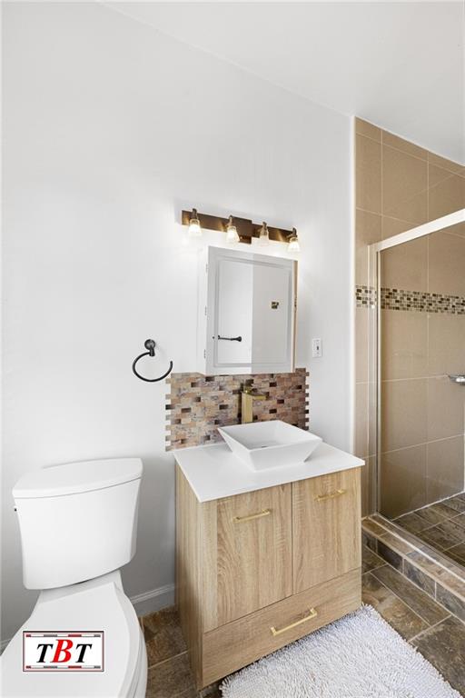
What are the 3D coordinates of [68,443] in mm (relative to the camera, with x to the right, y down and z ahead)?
(-702, 406, 1329)

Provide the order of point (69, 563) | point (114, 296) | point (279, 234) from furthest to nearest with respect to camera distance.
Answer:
point (279, 234) > point (114, 296) > point (69, 563)

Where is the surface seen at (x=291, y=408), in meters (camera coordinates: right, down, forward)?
(0.34, 0.34, 1.80)

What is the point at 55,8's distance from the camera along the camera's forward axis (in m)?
1.32

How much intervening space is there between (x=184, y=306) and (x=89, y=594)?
1.18 meters

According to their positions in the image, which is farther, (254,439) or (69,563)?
(254,439)

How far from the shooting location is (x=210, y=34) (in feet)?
4.95

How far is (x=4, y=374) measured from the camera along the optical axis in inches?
48.4

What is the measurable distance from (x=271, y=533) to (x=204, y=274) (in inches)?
45.0

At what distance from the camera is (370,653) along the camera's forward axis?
1.26 m

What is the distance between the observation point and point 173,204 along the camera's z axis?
153 centimetres

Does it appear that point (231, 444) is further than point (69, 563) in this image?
Yes

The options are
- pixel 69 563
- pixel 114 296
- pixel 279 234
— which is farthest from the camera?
pixel 279 234

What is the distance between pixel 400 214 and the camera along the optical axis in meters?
2.19

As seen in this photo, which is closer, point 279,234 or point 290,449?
point 290,449

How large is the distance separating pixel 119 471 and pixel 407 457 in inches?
73.9

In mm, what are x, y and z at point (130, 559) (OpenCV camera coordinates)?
(-405, 833, 1230)

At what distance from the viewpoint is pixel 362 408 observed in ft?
6.70

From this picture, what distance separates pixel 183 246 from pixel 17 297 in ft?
2.46

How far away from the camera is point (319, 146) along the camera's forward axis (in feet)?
6.26

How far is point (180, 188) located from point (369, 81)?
51.0 inches

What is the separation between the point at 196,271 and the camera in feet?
5.18

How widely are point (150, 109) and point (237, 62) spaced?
60 centimetres
